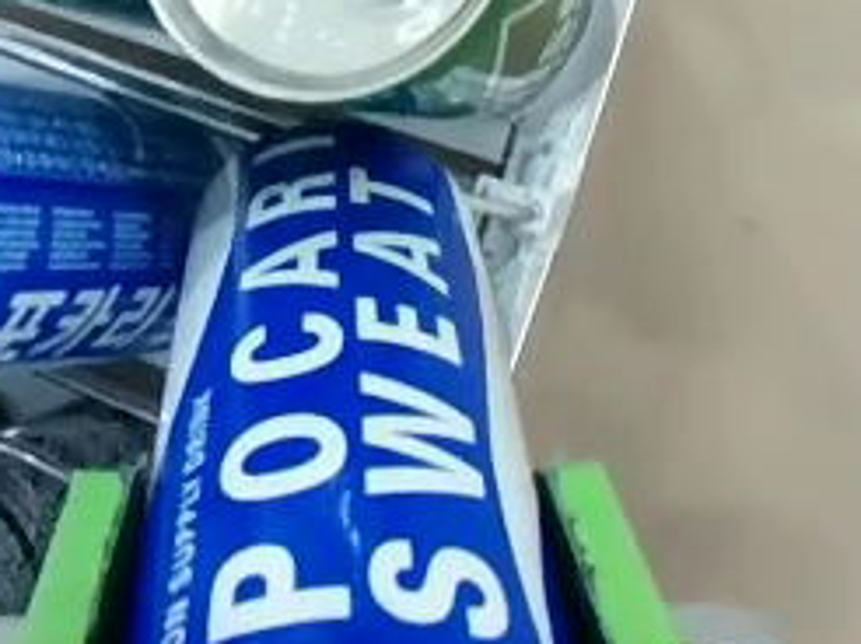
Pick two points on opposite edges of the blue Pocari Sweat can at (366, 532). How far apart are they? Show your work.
Real span ≈ 4.1 cm
Endpoints: (147, 528), (539, 536)
Span in pixels = √((539 - 147)² + (536 - 528)²) = 392 px
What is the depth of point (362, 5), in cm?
15.3
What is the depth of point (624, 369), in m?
0.28
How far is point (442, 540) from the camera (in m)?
0.12
